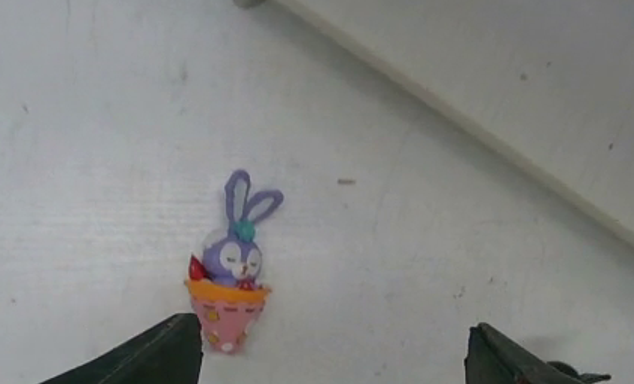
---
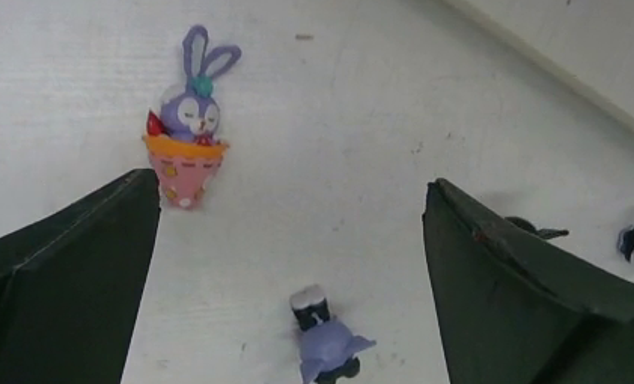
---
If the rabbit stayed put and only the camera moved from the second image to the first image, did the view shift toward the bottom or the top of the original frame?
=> the top
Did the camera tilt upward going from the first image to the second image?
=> no
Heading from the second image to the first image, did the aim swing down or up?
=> up
